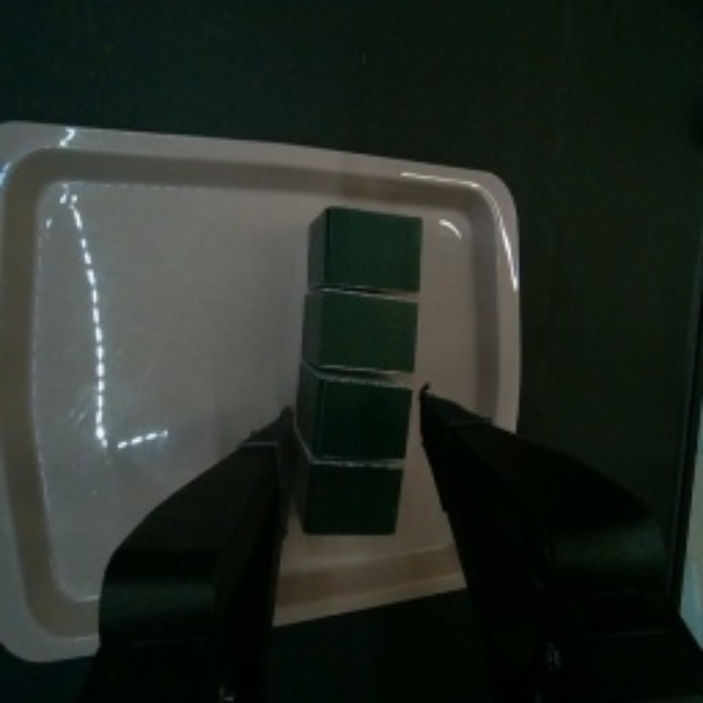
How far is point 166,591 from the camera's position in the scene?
0.07 meters

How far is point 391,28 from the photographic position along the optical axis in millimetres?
183

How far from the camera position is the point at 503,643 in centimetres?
10.1

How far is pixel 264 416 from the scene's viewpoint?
0.17m

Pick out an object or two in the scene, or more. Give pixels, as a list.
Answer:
- pink tray (166, 330)

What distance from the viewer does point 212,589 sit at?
0.07 metres

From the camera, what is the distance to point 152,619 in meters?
0.07
